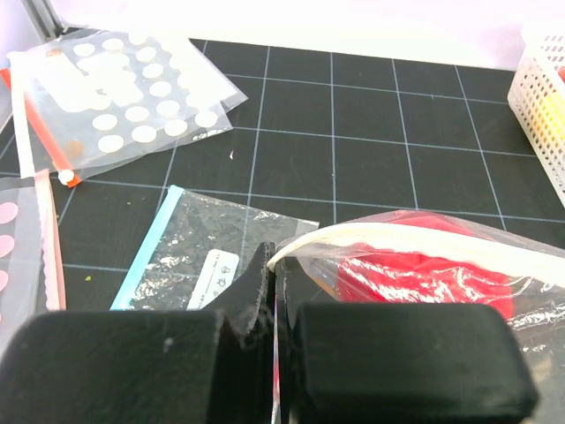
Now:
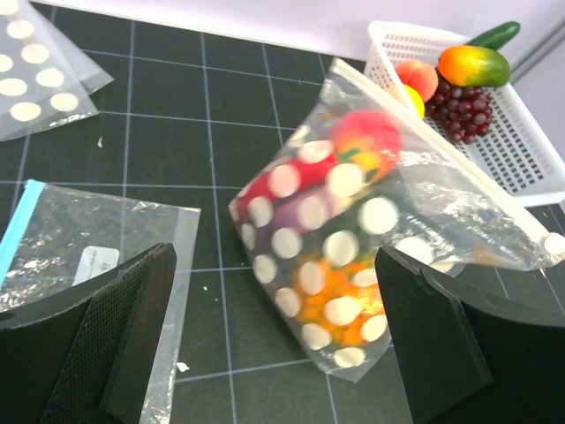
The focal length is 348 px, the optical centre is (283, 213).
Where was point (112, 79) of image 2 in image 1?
[247, 98]
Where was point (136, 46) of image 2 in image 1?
[269, 68]
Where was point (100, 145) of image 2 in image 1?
[231, 157]
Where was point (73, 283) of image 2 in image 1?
[197, 281]
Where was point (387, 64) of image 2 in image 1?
[547, 68]
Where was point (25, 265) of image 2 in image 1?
[161, 260]
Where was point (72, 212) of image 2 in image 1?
[203, 216]
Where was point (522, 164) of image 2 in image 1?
out of view
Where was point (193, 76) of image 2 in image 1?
[321, 93]
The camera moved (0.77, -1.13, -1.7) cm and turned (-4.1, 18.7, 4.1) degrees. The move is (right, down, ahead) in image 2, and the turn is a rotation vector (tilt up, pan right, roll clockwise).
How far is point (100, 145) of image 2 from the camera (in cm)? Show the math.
Match in image 1: (231, 157)
Lens distortion: small
Corrected for the turn = (231, 157) rotated by (4.1, -18.7, -4.1) degrees = (97, 132)
Shift in y = 132 - 145 = -13 px
Pixels from centre = 132 - 213 = -81 px
Depth = (focal length * move down - pixels from centre * move ahead) / shift = (348 * (-1.13) - (-81) * (-1.7)) / (-13) = (-393.24 - 137.7) / (-13) = -530.94 / (-13) = 40.8 cm
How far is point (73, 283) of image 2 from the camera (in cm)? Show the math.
Match in image 1: (197, 281)
Lens distortion: small
Corrected for the turn = (197, 281) rotated by (4.1, -18.7, -4.1) degrees = (68, 275)
Shift in y = 275 - 283 = -8 px, too small to triangulate
Depth ~ 33.3 cm
